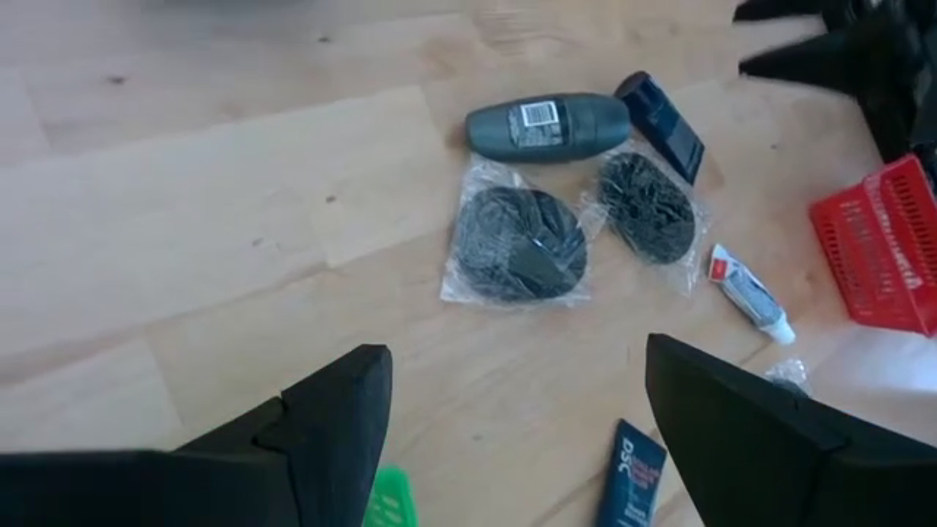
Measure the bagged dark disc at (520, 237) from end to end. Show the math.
Real span ≈ 7.6 cm
Opposite edges: (520, 189), (520, 302)
Span in pixels = 302 − 189 = 113 px
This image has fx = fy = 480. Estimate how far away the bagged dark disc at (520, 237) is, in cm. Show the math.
Distance from the camera = focal length × real span ÷ span in pixels = 480 × 7.6 ÷ 113 = 32.3 cm
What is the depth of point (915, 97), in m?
0.26
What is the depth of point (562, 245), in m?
0.32
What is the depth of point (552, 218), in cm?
32.0
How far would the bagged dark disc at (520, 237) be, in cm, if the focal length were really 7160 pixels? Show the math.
Distance from the camera = focal length × real span ÷ span in pixels = 7160 × 7.6 ÷ 113 = 481.6 cm
